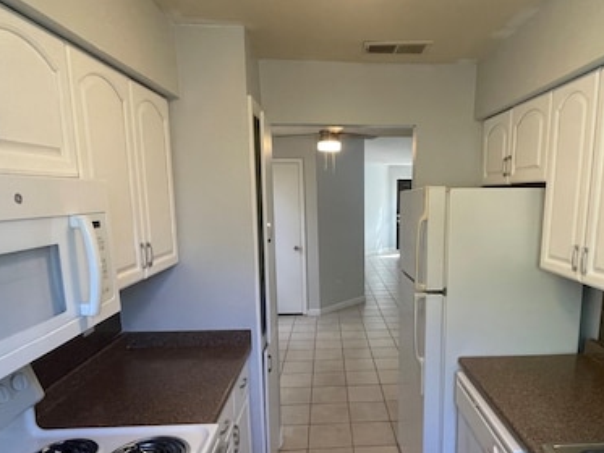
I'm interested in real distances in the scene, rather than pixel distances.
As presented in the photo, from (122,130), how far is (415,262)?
140cm

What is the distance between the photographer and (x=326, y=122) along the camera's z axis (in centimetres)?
291

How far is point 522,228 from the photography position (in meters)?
1.97

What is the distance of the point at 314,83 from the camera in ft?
9.36

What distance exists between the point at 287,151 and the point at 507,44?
3772mm

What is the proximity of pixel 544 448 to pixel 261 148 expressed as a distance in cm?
194

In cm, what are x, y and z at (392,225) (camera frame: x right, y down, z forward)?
(246, 1, 1188)

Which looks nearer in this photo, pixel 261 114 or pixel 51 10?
pixel 51 10

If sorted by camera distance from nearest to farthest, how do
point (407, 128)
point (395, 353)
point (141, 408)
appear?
point (141, 408), point (407, 128), point (395, 353)

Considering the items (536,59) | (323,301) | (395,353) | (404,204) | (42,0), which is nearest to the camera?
(42,0)

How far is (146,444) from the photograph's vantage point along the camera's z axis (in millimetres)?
1405

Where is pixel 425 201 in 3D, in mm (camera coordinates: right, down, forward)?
(577, -111, 2059)

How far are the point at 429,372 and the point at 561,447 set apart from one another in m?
0.85

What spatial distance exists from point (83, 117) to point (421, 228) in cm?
141

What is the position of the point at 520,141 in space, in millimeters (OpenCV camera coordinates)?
(1093, -419, 2185)

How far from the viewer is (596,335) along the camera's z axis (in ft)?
6.38

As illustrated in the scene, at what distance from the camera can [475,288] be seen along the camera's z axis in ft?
6.50

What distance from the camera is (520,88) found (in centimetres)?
213

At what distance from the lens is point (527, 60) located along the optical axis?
6.78ft

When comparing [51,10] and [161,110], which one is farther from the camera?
[161,110]

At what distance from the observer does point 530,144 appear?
81.6 inches

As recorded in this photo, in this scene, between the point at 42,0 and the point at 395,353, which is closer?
the point at 42,0

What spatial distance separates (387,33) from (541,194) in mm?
1089
